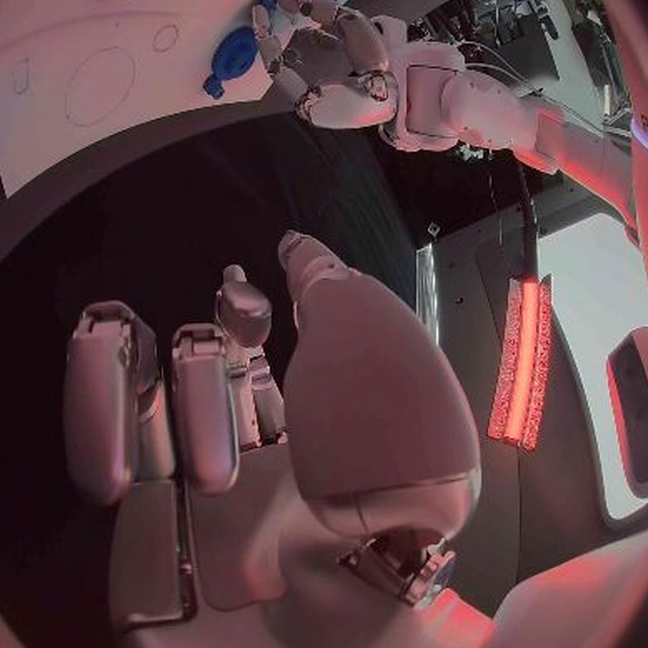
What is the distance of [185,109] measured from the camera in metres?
0.191

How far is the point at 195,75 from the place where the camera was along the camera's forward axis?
15.7 cm

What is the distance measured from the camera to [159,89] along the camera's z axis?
13.3cm

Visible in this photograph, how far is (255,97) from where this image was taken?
30.3cm

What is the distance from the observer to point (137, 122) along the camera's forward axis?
143mm

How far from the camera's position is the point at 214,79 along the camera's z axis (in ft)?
0.586
